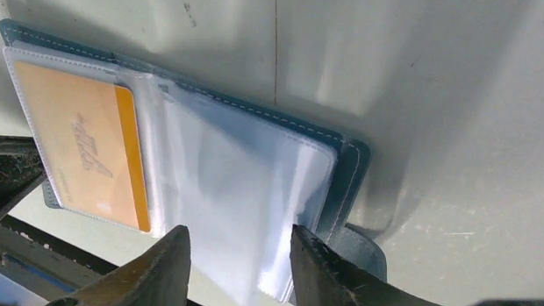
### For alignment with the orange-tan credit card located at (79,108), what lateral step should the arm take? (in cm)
Left: 6.7 cm.

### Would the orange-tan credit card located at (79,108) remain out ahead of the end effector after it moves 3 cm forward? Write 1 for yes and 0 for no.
1

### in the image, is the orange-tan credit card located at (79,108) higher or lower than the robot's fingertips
Higher.

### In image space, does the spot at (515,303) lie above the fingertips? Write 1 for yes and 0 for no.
0.

